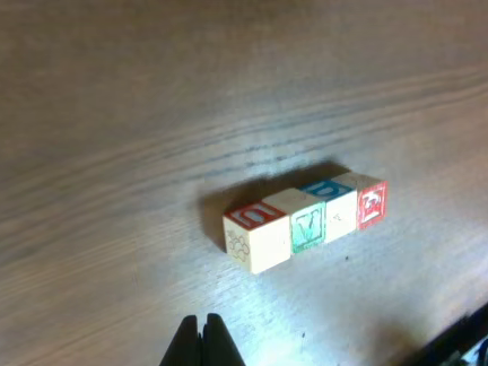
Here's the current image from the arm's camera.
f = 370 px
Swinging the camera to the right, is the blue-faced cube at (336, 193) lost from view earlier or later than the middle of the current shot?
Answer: later
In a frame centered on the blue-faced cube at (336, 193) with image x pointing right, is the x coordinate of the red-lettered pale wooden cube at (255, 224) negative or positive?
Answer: negative
